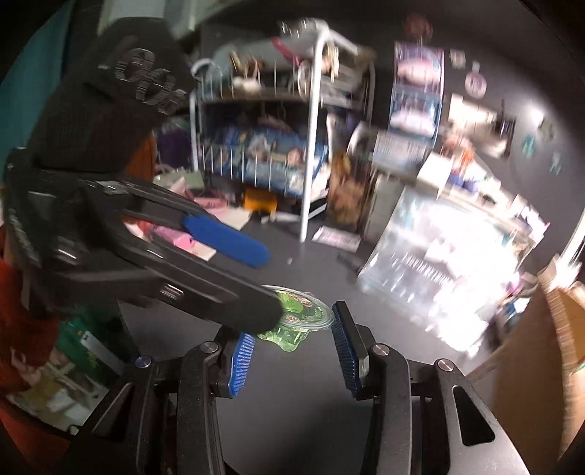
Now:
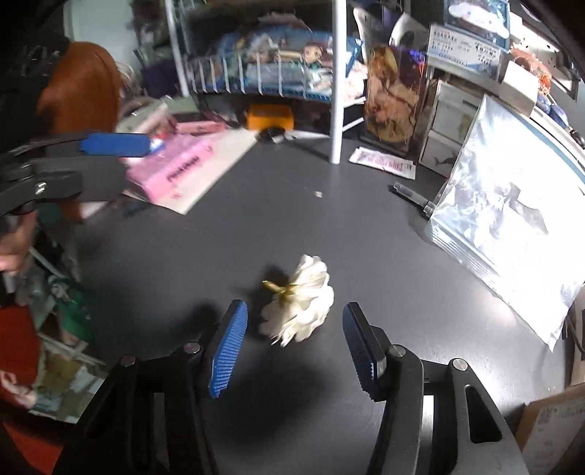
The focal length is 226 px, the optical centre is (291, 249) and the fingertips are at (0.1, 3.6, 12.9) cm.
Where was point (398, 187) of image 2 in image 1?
[343, 257]
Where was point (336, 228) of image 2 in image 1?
[299, 282]
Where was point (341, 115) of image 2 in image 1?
[307, 209]
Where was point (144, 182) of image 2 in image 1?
[173, 239]
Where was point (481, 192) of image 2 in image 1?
[398, 255]
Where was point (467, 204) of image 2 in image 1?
[386, 264]
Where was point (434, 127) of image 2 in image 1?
[373, 212]
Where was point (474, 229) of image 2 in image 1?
[390, 281]
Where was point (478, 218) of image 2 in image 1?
[394, 273]
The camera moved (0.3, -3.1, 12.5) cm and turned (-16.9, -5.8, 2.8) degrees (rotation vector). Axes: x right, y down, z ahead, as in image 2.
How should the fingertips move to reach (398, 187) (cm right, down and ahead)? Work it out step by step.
In image 1: (343, 257)
Lens distortion: too large to triangulate
Depth by eye ≈ 21.8 cm
Right of the camera ≈ 11.5 cm
Down from the camera ≈ -6.6 cm
From the fingertips = (right, down, depth) − fingertips = (11.5, -6.6, 21.8) − (0.1, 3.6, 12.9) = (11.4, -10.2, 8.9) cm
Would the fingertips close on that exact spot? no
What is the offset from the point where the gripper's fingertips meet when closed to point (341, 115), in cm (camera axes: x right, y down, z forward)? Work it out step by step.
In image 1: (307, 209)
Lens distortion: too large to triangulate
Depth by eye ≈ 20.6 cm
Right of the camera ≈ 5.3 cm
Down from the camera ≈ -14.3 cm
From the fingertips = (right, down, depth) − fingertips = (5.3, -14.3, 20.6) − (0.1, 3.6, 12.9) = (5.2, -17.9, 7.7) cm
Would the fingertips close on that exact spot? no
